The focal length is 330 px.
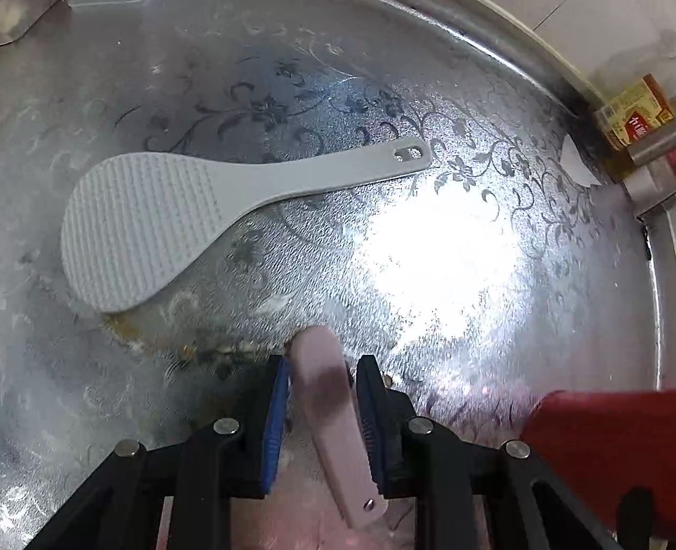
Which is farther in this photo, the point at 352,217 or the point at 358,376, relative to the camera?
the point at 352,217

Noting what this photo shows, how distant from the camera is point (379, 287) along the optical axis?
0.524 ft

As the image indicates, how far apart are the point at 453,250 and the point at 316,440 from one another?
0.125m

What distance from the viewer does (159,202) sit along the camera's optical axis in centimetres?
12.9

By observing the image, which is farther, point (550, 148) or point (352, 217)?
point (550, 148)

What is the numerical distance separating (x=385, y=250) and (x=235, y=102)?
114 millimetres

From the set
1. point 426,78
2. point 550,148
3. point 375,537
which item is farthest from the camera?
point 550,148

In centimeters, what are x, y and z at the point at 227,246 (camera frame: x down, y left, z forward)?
(-1.3, 4.9, 13.9)

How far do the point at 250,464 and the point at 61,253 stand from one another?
0.127 metres

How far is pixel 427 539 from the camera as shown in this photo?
0.150 ft

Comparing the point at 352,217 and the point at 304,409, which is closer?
the point at 304,409

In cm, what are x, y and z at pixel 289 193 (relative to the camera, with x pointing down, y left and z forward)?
(-3.8, 2.3, 15.0)

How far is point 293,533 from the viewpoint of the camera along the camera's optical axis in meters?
0.120

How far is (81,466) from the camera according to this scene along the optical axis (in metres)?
0.094

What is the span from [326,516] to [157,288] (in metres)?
0.130

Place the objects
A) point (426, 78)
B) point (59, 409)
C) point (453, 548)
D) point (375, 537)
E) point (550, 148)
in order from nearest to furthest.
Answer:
point (453, 548) < point (59, 409) < point (375, 537) < point (426, 78) < point (550, 148)

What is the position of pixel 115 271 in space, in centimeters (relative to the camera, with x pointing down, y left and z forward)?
(-0.2, 9.4, 11.7)

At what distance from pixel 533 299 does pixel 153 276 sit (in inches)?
8.92

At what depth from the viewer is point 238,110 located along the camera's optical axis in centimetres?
15.6

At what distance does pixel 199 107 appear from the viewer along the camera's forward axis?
0.149 metres

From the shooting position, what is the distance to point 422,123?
0.197 m

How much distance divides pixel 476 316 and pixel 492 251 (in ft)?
0.147

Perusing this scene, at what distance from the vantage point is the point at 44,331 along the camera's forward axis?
0.335ft
